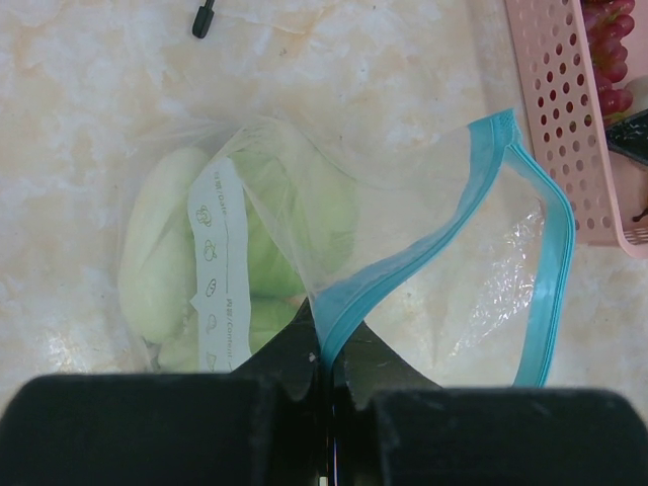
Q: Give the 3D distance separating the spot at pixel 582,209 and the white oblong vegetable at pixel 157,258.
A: 310 millimeters
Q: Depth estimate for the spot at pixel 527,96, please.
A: 374 millimeters
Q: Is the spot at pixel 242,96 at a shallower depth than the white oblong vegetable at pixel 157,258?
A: No
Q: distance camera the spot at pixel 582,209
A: 332 millimeters
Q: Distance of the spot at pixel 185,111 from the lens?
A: 332 millimeters
